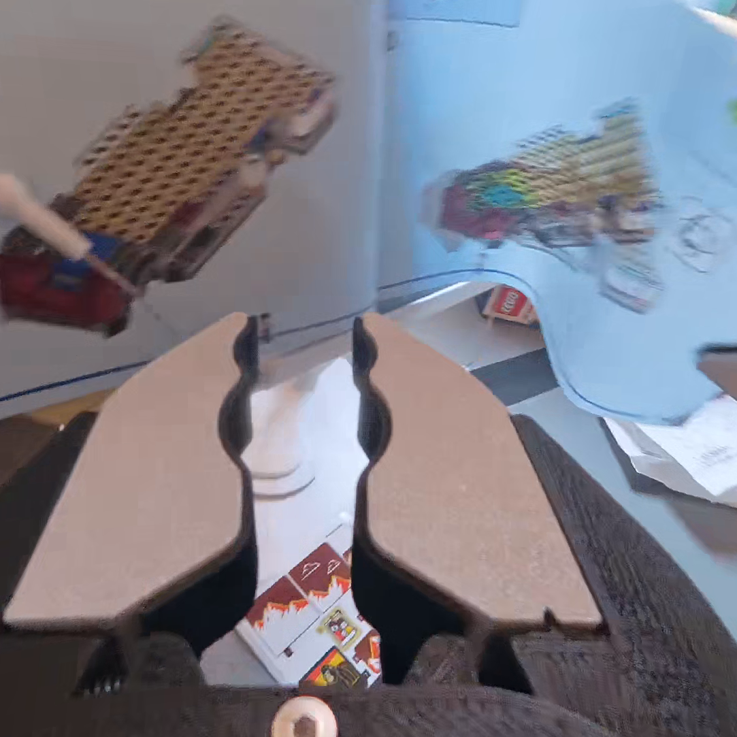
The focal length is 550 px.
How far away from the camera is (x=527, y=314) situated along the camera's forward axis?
59.7 centimetres

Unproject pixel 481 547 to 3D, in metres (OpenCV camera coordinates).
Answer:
(0.014, 0.023, 0.074)

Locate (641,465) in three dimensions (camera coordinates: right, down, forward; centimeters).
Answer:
(20.5, 7.4, 45.2)

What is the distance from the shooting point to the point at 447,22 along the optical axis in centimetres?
18.5

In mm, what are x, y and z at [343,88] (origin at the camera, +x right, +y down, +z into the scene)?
(-9, -88, 170)

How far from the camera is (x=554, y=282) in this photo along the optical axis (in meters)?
0.21

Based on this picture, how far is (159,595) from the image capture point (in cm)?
6.3

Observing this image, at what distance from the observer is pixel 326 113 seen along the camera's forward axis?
0.17 meters

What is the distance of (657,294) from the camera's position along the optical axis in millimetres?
175

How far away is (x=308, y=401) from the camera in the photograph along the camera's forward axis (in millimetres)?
412

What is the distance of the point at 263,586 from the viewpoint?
11.55 inches

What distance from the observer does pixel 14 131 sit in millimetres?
112
